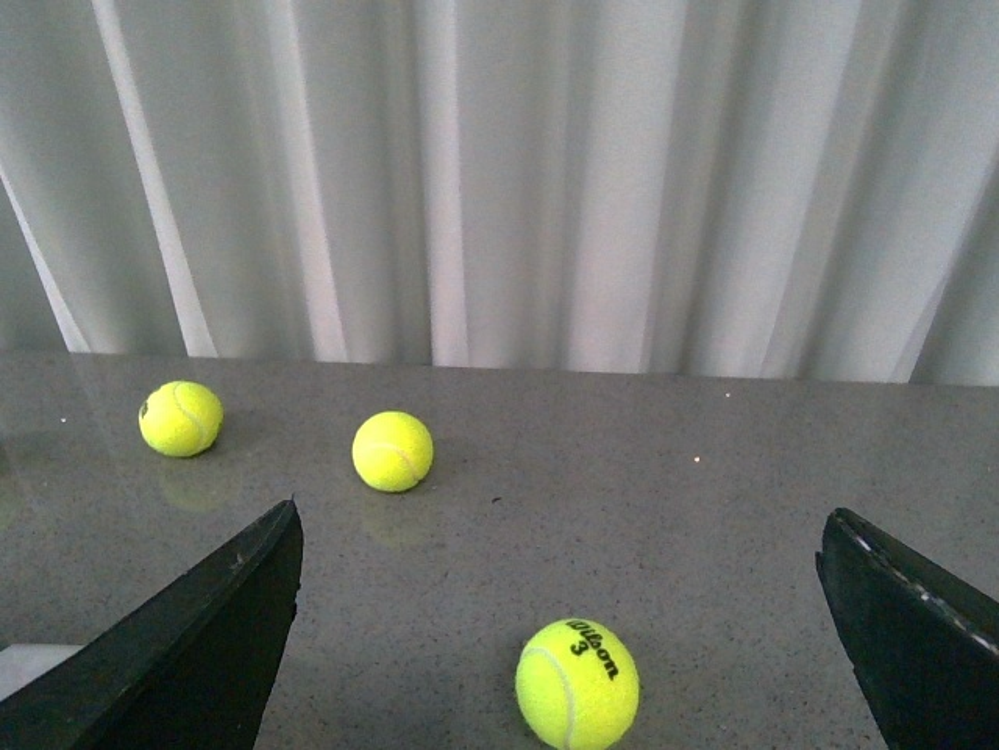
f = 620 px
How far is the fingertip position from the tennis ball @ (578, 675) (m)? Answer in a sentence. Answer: The tennis ball @ (578, 675) is located 0.253 m from the end effector's fingertips.
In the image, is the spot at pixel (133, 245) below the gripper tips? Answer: No.
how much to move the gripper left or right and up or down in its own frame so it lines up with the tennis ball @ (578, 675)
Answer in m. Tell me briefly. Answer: Move 0.032 m to the right and 0.219 m down.
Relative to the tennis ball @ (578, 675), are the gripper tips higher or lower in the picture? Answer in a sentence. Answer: The gripper tips are higher in the picture.
